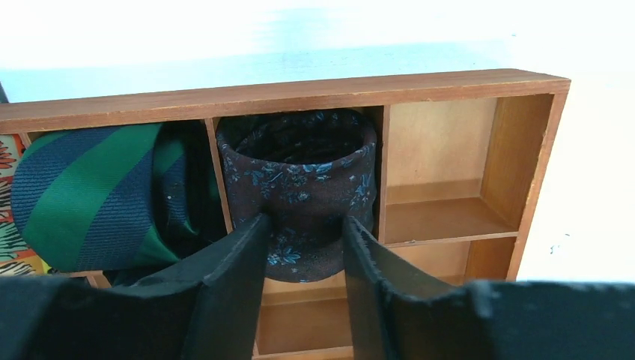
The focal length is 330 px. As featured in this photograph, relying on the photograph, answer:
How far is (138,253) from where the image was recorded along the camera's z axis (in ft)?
0.481

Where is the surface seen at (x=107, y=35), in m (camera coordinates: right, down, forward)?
(-0.116, -0.082, 0.178)

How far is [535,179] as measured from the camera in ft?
0.588

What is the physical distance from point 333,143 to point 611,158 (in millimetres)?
215

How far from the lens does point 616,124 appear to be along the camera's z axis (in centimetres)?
21.9

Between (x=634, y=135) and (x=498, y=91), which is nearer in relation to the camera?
(x=498, y=91)

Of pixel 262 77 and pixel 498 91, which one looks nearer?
pixel 498 91

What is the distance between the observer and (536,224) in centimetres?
25.1

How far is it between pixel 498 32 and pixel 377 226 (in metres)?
0.135

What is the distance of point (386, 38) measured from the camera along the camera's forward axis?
0.613 feet

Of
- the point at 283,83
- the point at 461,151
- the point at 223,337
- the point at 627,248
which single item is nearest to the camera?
the point at 223,337

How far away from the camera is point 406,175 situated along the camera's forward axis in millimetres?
222

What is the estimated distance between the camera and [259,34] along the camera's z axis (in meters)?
0.182

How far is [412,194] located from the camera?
8.99 inches

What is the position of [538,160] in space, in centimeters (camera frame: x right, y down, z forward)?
(12.1, -1.3, 17.4)

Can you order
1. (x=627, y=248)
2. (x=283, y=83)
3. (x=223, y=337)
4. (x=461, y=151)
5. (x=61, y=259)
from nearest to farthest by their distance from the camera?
(x=223, y=337)
(x=61, y=259)
(x=283, y=83)
(x=461, y=151)
(x=627, y=248)

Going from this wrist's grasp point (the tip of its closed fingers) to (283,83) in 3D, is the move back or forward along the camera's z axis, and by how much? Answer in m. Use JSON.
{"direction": "forward", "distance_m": 0.039}

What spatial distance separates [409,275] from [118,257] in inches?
5.27

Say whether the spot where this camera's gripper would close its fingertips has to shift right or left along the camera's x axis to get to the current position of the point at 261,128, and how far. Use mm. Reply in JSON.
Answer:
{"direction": "left", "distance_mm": 21}

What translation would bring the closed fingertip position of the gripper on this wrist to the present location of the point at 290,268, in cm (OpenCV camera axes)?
(-0.6, 2.2, 0.1)

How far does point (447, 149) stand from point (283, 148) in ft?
0.391

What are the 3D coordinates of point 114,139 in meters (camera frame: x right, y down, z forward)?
(-0.091, -0.020, 0.145)

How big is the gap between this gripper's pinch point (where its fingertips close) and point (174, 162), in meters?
0.067

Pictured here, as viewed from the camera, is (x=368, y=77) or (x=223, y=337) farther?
(x=368, y=77)

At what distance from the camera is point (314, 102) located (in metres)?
0.147

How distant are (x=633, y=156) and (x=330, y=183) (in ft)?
0.799

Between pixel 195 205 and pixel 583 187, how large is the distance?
0.892 feet
